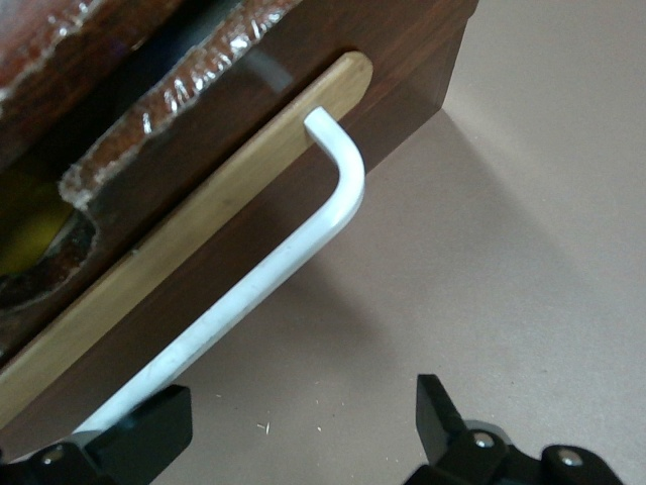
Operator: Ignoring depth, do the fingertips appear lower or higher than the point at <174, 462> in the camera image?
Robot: higher
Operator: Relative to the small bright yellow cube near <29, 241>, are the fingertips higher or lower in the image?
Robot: lower
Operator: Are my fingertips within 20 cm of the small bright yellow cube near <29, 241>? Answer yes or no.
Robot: yes
